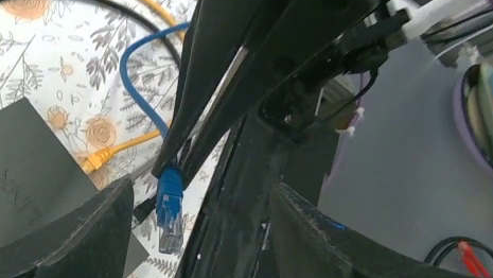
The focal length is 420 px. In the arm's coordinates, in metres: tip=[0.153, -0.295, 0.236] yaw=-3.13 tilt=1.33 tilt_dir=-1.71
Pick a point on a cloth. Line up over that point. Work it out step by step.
Cloth: pixel (95, 79)
Spot straight below the gripper: (169, 206)
Gap right in the picture ≈ 0.005 m, after correcting for the viewing angle (in raw pixels, the point is left of the landing spot)
Gap up in the picture ≈ 0.161 m
Picture right, in the arm's axes = (cos(yaw), sin(yaw)) = (cos(-3.13), sin(-3.13)) = (-1.000, -0.012)
Picture up, in the arm's axes = (-sin(yaw), cos(yaw)) = (0.012, -1.000)
Move = gap right × picture right + gap up × picture up = 0.005 × (-1.000, -0.012) + 0.161 × (0.012, -1.000) = (-0.003, -0.161) m
Goal = tip + move = (0.153, -0.295) + (-0.003, -0.161) = (0.150, -0.456) m
Length of the move = √((-0.003)² + (-0.161)²) = 0.161 m
Lined up to begin with (within 0.02 m)? 0.161 ≥ 0.02, so no
